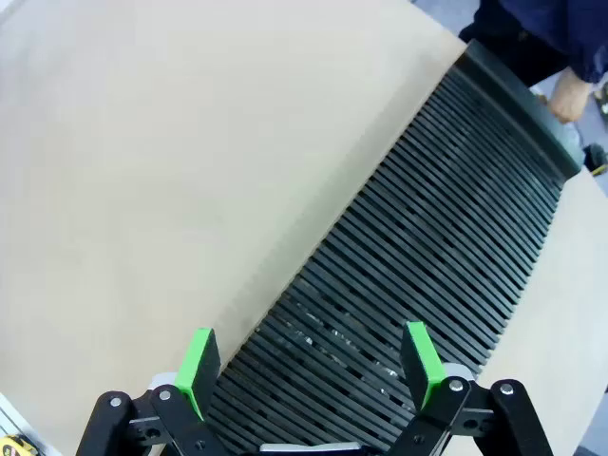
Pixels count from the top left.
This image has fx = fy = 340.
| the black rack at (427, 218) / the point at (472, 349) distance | 12 centimetres. |
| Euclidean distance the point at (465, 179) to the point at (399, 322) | 14 centimetres. |
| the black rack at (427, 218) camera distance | 26 centimetres. |
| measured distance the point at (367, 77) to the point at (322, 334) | 23 centimetres. |
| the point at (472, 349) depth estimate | 25 centimetres. |
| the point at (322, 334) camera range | 24 centimetres. |
